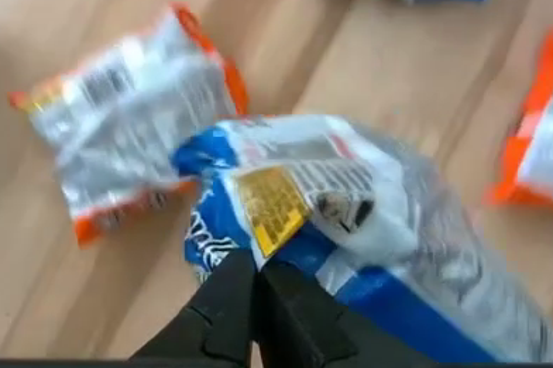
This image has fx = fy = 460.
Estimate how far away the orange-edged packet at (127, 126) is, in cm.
27.5
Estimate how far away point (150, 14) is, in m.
0.313
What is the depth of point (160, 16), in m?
0.312
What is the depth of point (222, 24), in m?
0.306
